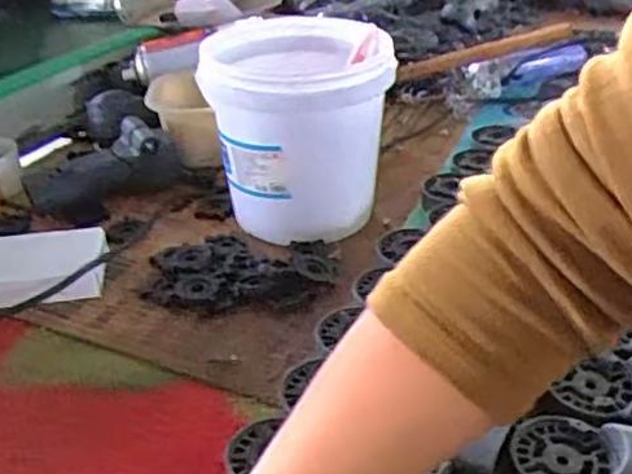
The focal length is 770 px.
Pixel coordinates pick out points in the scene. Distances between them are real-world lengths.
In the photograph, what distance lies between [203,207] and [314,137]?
17.2 centimetres

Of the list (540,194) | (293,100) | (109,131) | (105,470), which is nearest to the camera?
(540,194)

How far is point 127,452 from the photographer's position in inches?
21.23

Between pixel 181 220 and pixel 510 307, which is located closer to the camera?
pixel 510 307

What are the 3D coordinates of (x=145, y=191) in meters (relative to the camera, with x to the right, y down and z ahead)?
(-0.184, -0.049, 0.836)

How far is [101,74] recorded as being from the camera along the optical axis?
1.002 meters

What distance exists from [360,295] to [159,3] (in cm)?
72.2

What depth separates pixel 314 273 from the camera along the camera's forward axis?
0.691 metres

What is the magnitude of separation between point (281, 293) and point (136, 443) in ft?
0.610

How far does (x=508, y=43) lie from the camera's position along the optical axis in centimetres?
107.1

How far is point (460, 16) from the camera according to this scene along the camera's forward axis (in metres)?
1.333

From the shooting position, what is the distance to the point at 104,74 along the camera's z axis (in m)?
1.004

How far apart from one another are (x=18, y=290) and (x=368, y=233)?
12.91 inches

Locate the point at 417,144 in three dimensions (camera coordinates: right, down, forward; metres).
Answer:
(0.126, -0.114, 0.951)

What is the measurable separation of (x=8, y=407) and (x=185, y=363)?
133 mm

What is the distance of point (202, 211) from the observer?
0.797 m

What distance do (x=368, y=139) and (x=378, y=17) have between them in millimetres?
666

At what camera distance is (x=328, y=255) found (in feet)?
2.353

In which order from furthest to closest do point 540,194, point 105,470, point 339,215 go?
point 339,215 > point 105,470 > point 540,194

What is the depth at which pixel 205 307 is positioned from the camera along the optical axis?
654 millimetres

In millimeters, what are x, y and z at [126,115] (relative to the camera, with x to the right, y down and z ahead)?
(-207, -132, 846)

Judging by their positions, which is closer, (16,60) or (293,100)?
(293,100)
